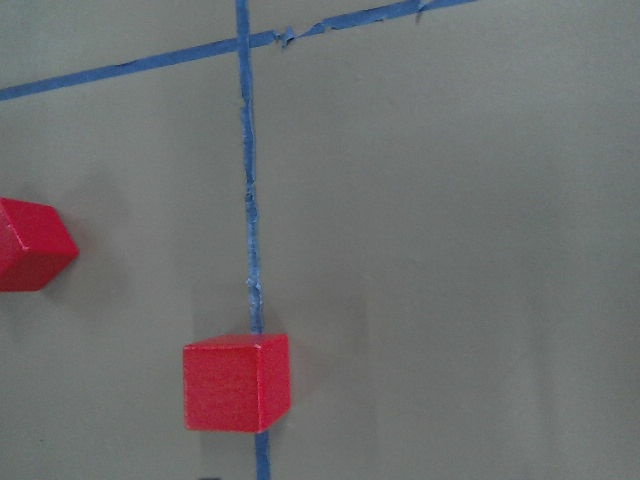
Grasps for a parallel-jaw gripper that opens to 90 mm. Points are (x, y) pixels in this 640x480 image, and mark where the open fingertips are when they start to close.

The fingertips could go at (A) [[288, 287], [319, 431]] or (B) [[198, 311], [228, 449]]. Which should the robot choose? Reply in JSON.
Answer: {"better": "B", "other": "slips"}

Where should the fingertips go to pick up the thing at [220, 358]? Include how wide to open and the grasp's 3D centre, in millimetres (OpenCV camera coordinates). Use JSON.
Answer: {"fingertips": [[233, 310], [252, 445]], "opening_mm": 85, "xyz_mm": [-50, 89, 295]}

